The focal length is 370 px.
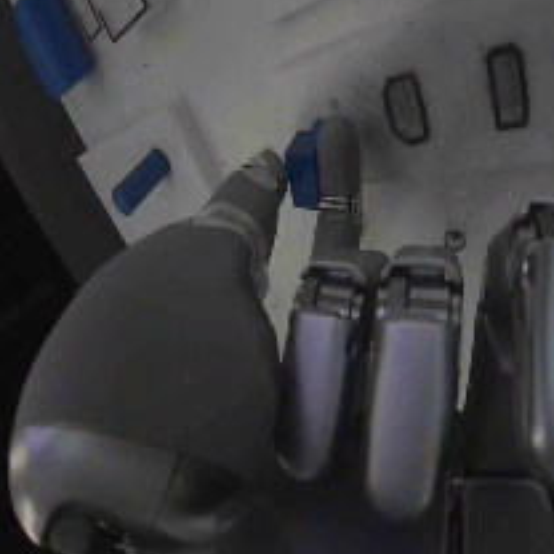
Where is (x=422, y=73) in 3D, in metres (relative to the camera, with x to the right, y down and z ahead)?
(0.050, -0.054, 0.111)

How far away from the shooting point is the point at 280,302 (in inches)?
9.90

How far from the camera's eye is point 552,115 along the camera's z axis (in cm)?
9.3

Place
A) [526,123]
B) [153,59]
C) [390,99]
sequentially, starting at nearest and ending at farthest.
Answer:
[526,123], [390,99], [153,59]

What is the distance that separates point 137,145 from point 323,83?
0.14 m

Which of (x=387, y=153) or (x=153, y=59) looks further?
(x=153, y=59)

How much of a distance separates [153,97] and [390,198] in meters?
0.14

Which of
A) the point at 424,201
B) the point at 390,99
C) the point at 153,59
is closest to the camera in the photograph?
the point at 390,99

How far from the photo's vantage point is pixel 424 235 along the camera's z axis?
15.8 centimetres

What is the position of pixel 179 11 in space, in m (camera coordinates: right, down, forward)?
(-0.046, -0.101, 0.152)

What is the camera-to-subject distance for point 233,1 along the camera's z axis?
0.441 feet

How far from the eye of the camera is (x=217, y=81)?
0.17m

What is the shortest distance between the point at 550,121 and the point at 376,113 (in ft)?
0.20

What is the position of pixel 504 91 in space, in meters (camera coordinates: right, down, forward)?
(0.073, -0.045, 0.097)

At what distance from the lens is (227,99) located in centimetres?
17.1

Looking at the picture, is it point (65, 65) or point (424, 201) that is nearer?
point (424, 201)

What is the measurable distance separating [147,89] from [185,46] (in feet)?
0.15

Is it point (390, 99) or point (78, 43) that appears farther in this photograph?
point (78, 43)

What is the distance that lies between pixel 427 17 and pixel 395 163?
0.05 metres

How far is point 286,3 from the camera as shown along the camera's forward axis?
12.2cm

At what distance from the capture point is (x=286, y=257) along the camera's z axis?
220 millimetres

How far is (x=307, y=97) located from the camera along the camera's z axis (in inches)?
5.63
